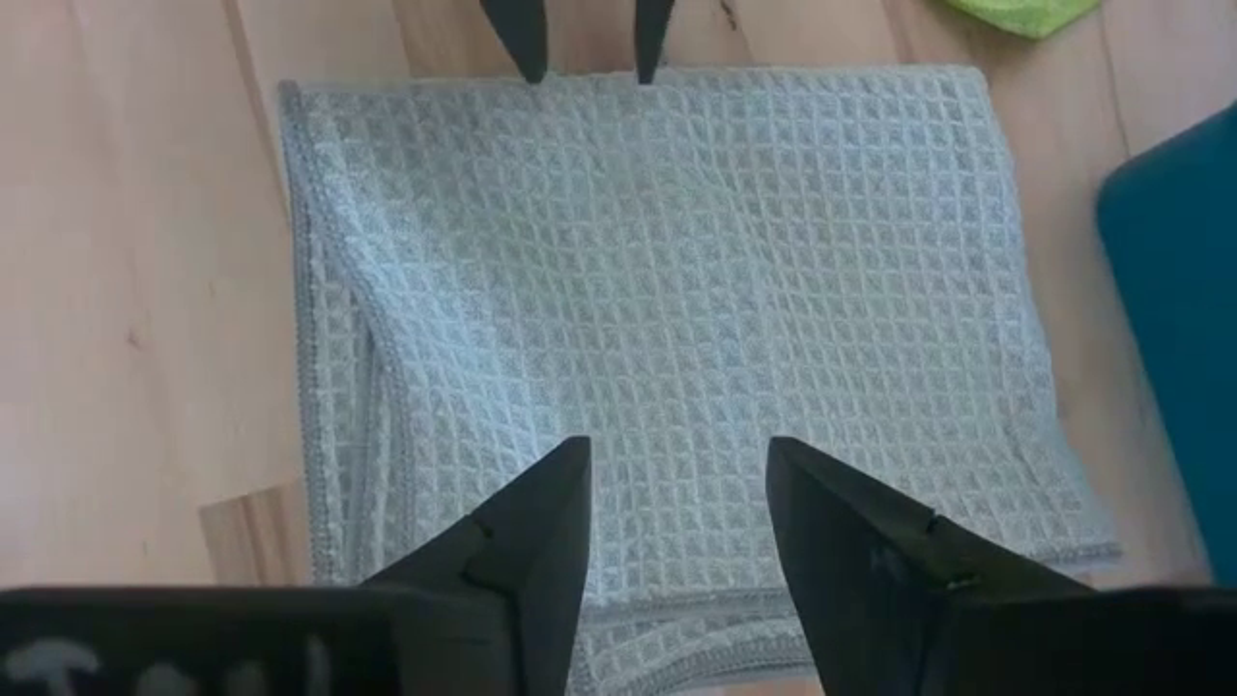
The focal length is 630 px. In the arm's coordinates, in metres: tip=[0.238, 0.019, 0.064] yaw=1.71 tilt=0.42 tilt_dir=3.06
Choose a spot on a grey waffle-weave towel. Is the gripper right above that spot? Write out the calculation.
Grey waffle-weave towel: pixel (675, 290)
Going straight down, the gripper lands at: (630, 425)
Error right in the picture ≈ 0.014 m
Error up in the picture ≈ 0.041 m
Picture right, in the arm's axes = (cos(yaw), sin(yaw)) = (cos(1.71), sin(1.71)) = (-0.139, 0.990)
Picture up, in the arm's axes = (-sin(yaw), cos(yaw)) = (-0.990, -0.139)
Move = error right × picture right + error up × picture up = 0.014 × (-0.139, 0.990) + 0.041 × (-0.990, -0.139) = (-0.043, 0.008) m
Goal = tip + move = (0.238, 0.019) + (-0.043, 0.008) = (0.195, 0.027) m
Length of the move = √((-0.043)² + 0.008²) = 0.044 m
Lined up (within 0.02 m)? 0.044 ≥ 0.02, so no
